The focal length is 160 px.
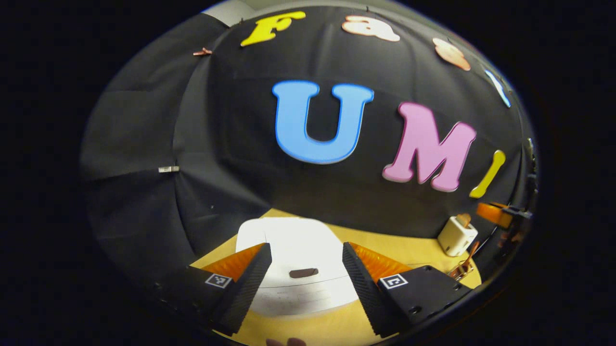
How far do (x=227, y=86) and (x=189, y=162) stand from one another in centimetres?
42.4

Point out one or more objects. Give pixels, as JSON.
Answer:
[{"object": "rice cooker", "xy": [296, 262]}]

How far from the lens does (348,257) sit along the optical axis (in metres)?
0.123

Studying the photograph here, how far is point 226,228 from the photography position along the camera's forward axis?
72.5 cm

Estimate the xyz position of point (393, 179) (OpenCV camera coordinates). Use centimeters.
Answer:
(29.8, 0.9, 47.6)

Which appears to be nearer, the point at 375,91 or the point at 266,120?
the point at 375,91

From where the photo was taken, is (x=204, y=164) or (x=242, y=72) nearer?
(x=242, y=72)

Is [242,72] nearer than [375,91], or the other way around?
[375,91]

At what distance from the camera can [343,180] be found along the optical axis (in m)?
0.533

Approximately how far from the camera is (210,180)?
641 millimetres

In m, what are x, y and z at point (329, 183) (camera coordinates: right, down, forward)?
(0.080, 0.027, 0.555)

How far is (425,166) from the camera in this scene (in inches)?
16.49

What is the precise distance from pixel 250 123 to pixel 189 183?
17.43 inches

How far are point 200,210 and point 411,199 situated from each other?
95.6cm

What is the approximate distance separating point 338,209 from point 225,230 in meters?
0.623

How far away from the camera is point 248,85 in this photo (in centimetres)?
47.2

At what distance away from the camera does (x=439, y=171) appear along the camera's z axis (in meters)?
0.407

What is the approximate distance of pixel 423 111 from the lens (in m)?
0.350
